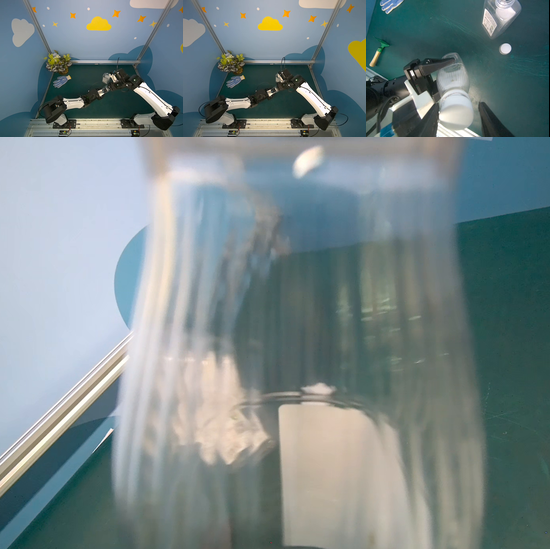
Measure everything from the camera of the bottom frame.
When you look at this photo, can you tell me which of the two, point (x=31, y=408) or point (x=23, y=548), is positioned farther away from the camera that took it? point (x=31, y=408)
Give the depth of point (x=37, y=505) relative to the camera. 41.9 centimetres
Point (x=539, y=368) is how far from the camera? 20.6 centimetres
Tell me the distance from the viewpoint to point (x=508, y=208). 38.0 centimetres
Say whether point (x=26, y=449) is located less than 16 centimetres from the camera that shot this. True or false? false
